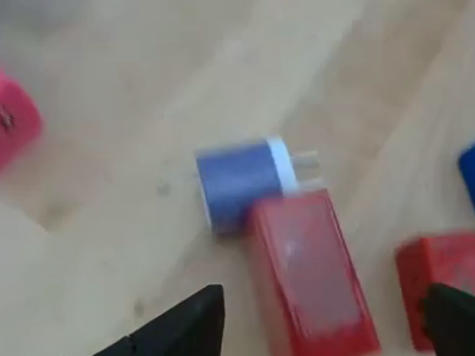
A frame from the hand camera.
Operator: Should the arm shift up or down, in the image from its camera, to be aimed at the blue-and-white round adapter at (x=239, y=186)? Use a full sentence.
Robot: To aim directly at the blue-and-white round adapter at (x=239, y=186), the end effector must shift, in its own camera frame, up.
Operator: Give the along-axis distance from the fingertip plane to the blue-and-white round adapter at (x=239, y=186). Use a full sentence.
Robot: The along-axis distance from the fingertips to the blue-and-white round adapter at (x=239, y=186) works out to 1.6 inches.
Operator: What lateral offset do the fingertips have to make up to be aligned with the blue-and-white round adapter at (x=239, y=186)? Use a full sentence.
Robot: The lateral offset of the blue-and-white round adapter at (x=239, y=186) from the gripper fingertips is 1.0 inches to the left.
